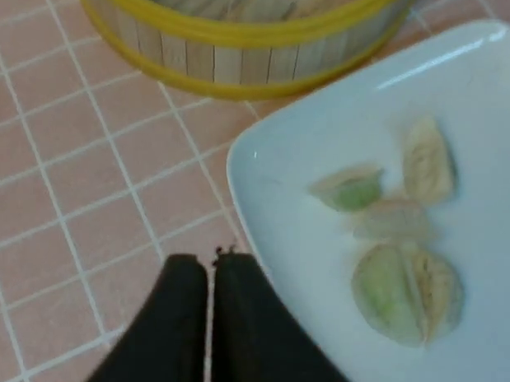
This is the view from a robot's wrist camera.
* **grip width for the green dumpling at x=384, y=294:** 3.4 cm
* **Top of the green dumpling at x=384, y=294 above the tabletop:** 2.7 cm
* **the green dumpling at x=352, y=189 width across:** 4.0 cm
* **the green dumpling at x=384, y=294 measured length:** 5.5 cm
